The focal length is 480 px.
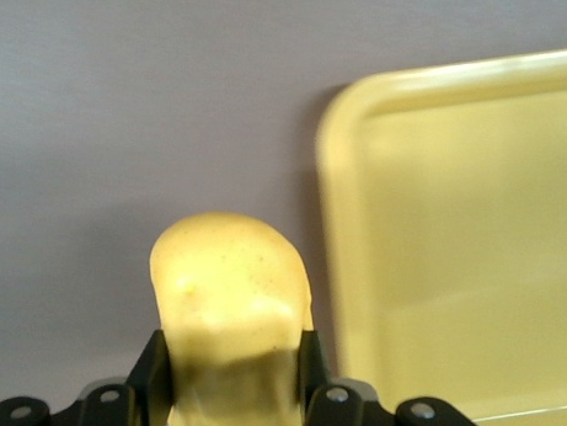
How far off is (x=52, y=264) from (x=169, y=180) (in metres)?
0.088

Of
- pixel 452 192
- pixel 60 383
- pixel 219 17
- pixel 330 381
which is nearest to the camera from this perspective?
pixel 330 381

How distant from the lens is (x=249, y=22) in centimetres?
25.3

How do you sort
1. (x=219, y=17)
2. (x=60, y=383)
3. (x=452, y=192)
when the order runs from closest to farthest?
(x=219, y=17), (x=452, y=192), (x=60, y=383)

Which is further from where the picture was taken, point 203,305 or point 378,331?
point 378,331

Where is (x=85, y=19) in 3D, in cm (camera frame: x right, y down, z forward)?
(-10.6, -10.4, 24.8)

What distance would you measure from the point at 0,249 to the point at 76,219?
1.99 inches

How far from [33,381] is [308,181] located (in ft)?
0.706

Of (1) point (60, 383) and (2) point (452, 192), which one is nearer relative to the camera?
(2) point (452, 192)

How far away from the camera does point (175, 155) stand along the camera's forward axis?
26.9 cm

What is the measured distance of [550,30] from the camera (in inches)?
10.33

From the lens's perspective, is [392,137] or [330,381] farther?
[392,137]

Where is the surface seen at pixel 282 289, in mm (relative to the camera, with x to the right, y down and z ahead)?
(-1, 24, 149)

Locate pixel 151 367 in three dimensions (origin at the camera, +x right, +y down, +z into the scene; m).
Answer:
(-0.037, 0.043, 0.134)

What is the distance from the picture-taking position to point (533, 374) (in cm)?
31.6

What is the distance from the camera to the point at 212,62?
25.7cm

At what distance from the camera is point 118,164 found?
26.8 cm

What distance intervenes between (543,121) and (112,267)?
10.43 inches

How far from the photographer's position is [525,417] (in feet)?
1.058

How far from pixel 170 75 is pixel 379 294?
178 mm

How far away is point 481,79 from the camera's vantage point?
252 millimetres

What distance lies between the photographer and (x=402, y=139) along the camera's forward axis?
27.1cm

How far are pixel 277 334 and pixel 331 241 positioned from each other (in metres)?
0.145
